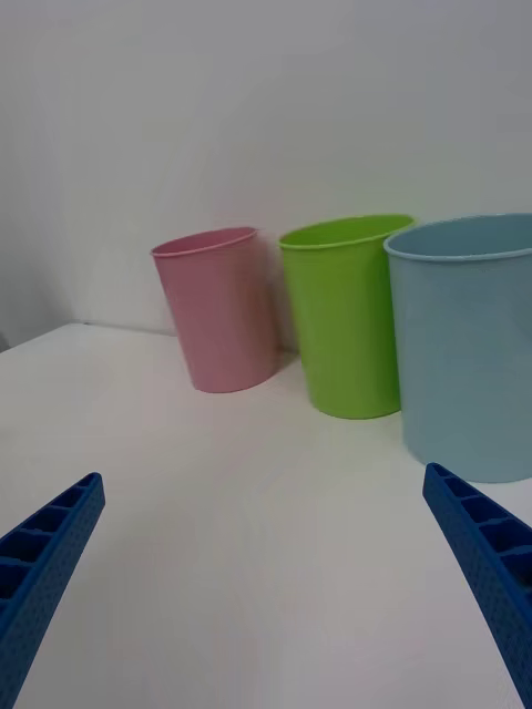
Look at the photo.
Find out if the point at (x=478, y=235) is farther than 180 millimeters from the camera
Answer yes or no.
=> Yes.
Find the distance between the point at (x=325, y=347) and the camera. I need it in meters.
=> 0.502 meters.
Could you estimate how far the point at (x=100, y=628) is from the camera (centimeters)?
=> 35.7 centimeters.
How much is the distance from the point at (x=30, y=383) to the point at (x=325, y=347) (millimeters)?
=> 600 millimeters.
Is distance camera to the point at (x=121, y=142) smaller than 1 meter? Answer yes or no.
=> Yes.
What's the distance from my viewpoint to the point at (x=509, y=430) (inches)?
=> 14.5 inches.
